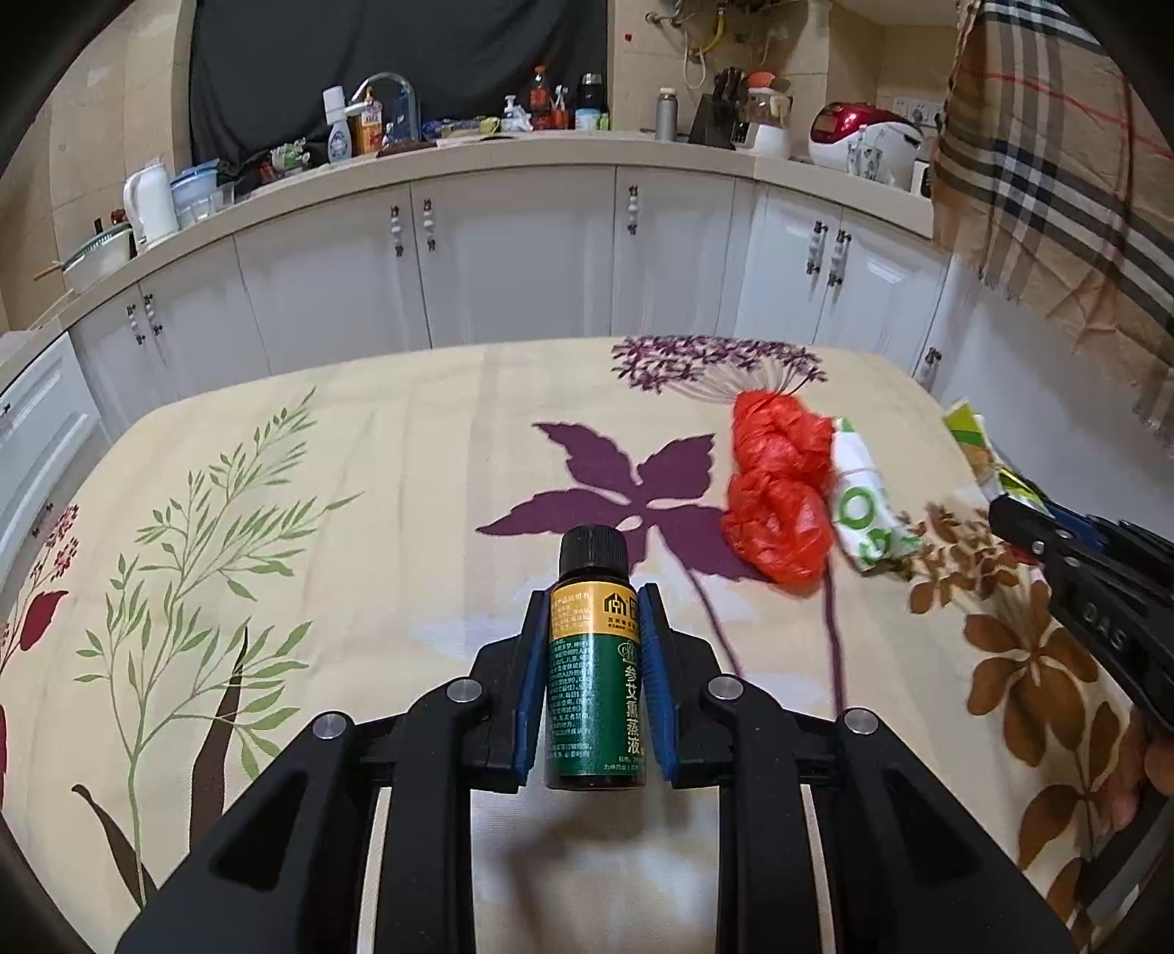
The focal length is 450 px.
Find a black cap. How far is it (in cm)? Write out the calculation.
Pixel: (593, 544)
Endpoints: (561, 549), (627, 551)
Apparent span = √((627 - 561)² + (551 - 549)²) = 66 px
Actual span ≈ 1.8 cm
Distance = focal length × actual span / apparent span = 450 × 1.8 / 66 = 12.3 cm
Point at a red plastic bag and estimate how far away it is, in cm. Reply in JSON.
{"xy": [776, 525], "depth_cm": 17.3}
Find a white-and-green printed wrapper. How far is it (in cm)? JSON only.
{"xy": [870, 531], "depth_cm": 16.9}
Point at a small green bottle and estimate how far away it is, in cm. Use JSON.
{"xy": [593, 677], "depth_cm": 9.8}
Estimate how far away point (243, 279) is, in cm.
70.7
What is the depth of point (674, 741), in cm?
7.0
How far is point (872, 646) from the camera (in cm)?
14.8
